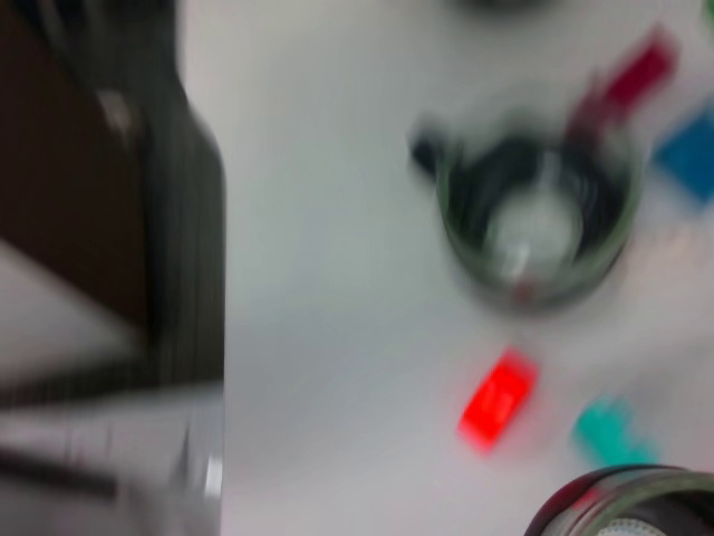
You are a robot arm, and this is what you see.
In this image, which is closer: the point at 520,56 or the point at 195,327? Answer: point at 520,56
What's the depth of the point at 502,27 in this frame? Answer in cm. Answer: 36.2
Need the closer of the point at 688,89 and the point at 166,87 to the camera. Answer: point at 688,89
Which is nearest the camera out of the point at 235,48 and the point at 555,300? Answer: point at 555,300
